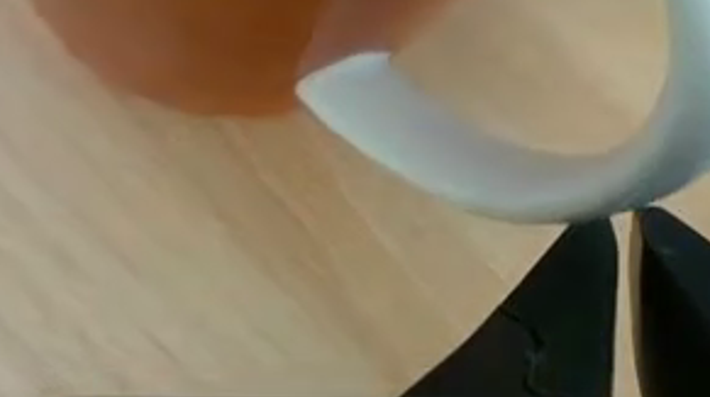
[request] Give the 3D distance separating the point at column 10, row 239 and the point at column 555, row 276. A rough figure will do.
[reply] about 9 cm
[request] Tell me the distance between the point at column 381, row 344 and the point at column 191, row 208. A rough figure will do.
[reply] about 4 cm
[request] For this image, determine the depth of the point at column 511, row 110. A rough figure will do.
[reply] about 17 cm
